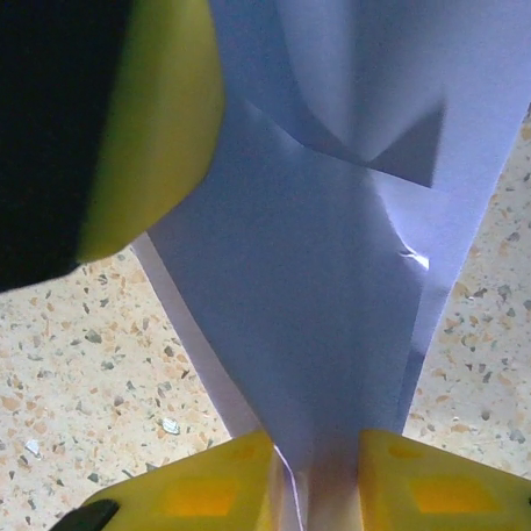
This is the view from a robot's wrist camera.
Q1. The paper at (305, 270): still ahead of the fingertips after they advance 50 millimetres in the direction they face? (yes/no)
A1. No

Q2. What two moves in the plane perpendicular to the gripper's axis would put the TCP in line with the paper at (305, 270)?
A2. 3 millimetres left, 29 millimetres up

